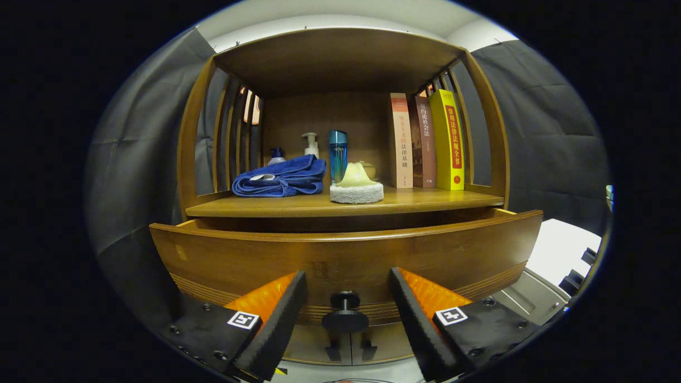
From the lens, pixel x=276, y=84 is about 498 millimetres away.
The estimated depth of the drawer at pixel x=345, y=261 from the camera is 145 millimetres.
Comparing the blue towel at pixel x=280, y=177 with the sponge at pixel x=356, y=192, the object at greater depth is the blue towel.
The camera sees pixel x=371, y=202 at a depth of 263 millimetres.
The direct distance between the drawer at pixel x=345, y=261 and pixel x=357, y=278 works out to 23 millimetres.
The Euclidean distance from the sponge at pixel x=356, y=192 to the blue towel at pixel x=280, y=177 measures 170 millimetres.
